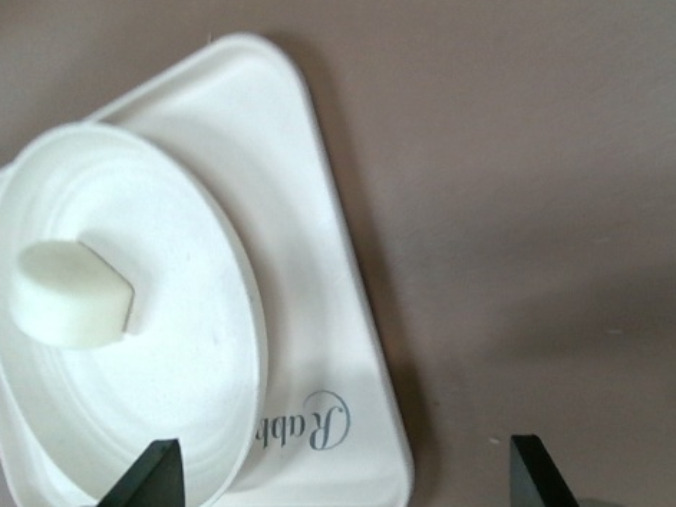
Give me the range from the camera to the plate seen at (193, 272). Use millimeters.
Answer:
279 millimeters.
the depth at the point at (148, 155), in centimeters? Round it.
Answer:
27 centimeters.
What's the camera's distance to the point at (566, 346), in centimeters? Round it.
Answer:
19 centimeters.
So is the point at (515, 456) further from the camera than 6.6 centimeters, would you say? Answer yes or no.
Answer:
Yes.
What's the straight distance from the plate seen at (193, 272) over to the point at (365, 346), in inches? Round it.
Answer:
4 inches.
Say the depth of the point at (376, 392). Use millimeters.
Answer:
234 millimeters.
